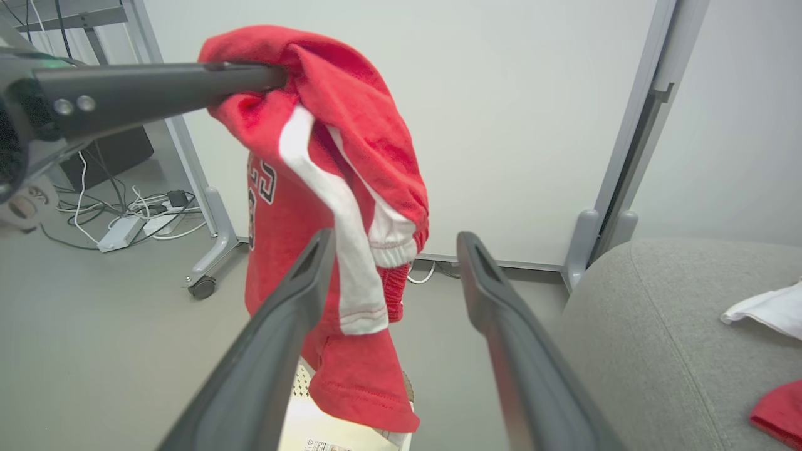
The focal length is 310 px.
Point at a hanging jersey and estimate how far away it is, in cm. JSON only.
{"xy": [350, 156], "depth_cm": 11.9}
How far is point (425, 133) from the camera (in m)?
0.64
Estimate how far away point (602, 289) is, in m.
0.40
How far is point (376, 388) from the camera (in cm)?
16.2
